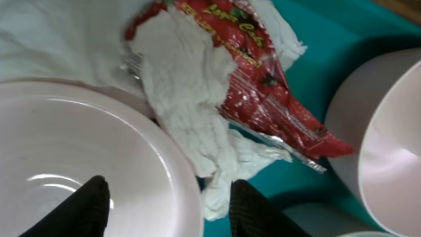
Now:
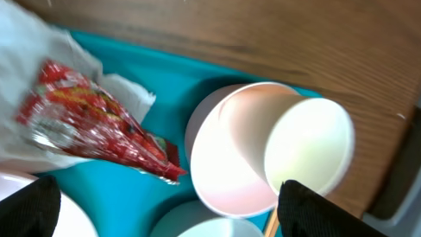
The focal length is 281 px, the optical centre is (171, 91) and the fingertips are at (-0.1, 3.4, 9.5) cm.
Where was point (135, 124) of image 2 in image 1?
[280, 72]
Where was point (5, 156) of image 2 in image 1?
[107, 82]
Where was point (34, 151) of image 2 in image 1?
[137, 84]
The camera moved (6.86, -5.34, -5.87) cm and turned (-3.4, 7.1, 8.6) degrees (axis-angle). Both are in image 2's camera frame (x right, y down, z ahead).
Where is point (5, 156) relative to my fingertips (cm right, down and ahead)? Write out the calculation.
Match in image 1: (107, 82)
Lens distortion: small
Corrected for the turn = (107, 82) rotated by (3.4, -7.1, -8.6) degrees = (67, 77)
Disparity in y = 77 − 156 = -79 px
Pixels from centre = 77 − 91 = -14 px
Depth = (focal length × move down − pixels from centre × move ahead) ÷ disparity = (281 × (-5.34) − (-14) × (-5.87)) ÷ (-79) = (-1500.54 − 82.18) ÷ (-79) = -1582.72 ÷ (-79) = 20.0 cm
Right of the camera = (x − centre x) × depth ÷ focal length = (5 − 171) × 20.0 ÷ 281 = -11.8 cm
Down from the camera = (y − centre y) × depth ÷ focal length = (156 − 91) × 20.0 ÷ 281 = 4.6 cm
From the fingertips = (right, down, depth) − fingertips = (-11.8, 4.6, 20.0) − (-0.1, 3.4, 9.5) = (-11.7, 1.2, 10.5) cm
If I closed now, would that point be between the fingertips? no
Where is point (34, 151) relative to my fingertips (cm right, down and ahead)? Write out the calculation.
Match in image 1: (137, 84)
Lens distortion: small
Corrected for the turn = (137, 84) rotated by (3.4, -7.1, -8.6) degrees = (99, 75)
Disparity in y = 75 − 151 = -76 px
Pixels from centre = 75 − 91 = -16 px
Depth = (focal length × move down − pixels from centre × move ahead) ÷ disparity = (281 × (-5.34) − (-16) × (-5.87)) ÷ (-76) = (-1500.54 − 93.92) ÷ (-76) = -1594.46 ÷ (-76) = 21.0 cm
Right of the camera = (x − centre x) × depth ÷ focal length = (34 − 171) × 21.0 ÷ 281 = -10.2 cm
Down from the camera = (y − centre y) × depth ÷ focal length = (151 − 91) × 21.0 ÷ 281 = 4.5 cm
From the fingertips = (right, down, depth) − fingertips = (-10.2, 4.5, 21.0) − (-0.1, 3.4, 9.5) = (-10.1, 1.1, 11.5) cm
If I closed now, would that point be between the fingertips? no
